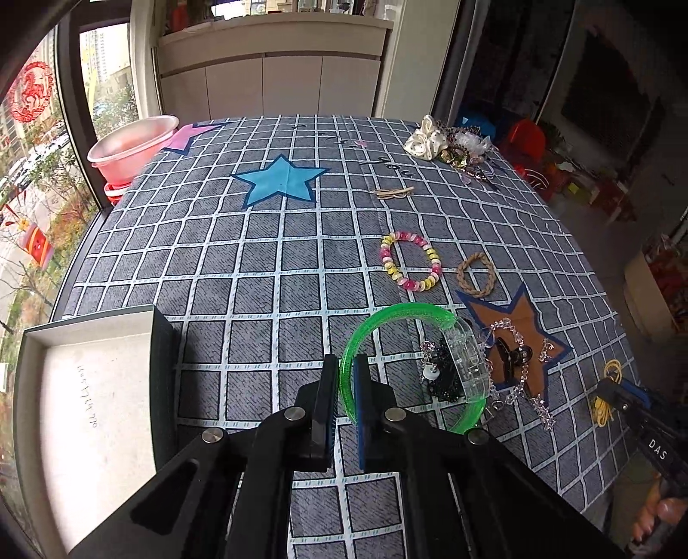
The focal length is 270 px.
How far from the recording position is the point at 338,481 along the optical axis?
14.1cm

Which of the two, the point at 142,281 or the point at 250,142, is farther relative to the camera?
the point at 250,142

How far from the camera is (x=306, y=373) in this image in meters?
0.183

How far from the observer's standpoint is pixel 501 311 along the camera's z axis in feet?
0.768

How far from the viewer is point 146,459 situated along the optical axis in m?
0.120

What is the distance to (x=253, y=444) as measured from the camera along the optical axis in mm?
64

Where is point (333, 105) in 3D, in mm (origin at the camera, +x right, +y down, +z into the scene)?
(-70, -965, 1108)

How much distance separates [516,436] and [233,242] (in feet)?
1.031

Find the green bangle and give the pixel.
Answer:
(387, 314)

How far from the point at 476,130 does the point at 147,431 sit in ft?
2.272

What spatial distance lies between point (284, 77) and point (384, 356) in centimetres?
134.8

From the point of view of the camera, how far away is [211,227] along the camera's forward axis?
0.826 feet

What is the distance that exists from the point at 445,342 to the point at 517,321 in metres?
0.099

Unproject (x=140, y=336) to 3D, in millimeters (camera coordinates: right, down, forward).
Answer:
(-171, 35, 169)

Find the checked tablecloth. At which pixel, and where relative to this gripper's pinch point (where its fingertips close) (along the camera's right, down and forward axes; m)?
(258, 267), offset (-0.080, -0.059, 0.100)

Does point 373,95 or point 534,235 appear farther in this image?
point 373,95

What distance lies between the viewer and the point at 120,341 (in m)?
0.162

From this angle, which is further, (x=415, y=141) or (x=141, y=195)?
(x=415, y=141)

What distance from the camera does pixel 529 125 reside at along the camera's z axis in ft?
3.658
